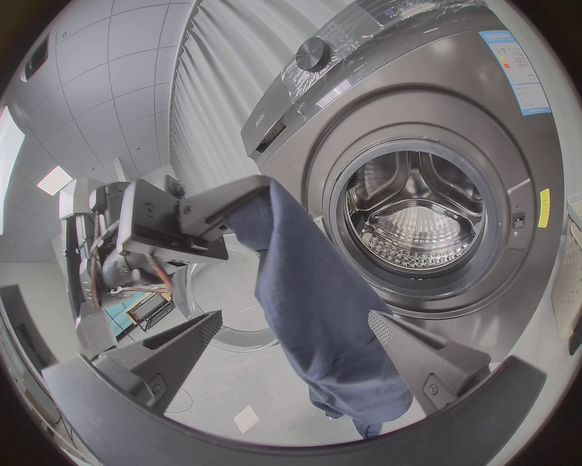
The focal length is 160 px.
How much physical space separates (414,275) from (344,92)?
406 millimetres

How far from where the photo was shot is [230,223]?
0.108 meters

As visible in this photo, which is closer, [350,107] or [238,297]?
[350,107]

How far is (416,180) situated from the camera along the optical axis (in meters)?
0.388

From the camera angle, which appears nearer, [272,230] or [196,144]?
[272,230]

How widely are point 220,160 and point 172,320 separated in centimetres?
222.0

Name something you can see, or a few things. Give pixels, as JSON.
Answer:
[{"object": "hanging garment", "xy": [316, 304]}]

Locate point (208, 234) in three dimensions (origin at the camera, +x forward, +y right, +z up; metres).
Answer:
(0.118, -0.067, -0.002)

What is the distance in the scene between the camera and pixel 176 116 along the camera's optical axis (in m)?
1.808

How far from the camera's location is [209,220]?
10.5cm

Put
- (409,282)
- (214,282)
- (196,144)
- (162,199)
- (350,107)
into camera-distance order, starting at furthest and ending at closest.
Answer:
1. (196,144)
2. (214,282)
3. (409,282)
4. (350,107)
5. (162,199)

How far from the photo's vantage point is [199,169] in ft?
6.827

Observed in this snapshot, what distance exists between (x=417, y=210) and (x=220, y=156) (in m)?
1.698

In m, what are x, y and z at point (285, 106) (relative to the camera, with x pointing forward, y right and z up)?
(0.244, -0.011, 0.233)

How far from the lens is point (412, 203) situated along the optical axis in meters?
0.438

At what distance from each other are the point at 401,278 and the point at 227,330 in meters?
0.495

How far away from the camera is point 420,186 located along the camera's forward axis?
390 millimetres

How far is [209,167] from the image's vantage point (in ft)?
5.767
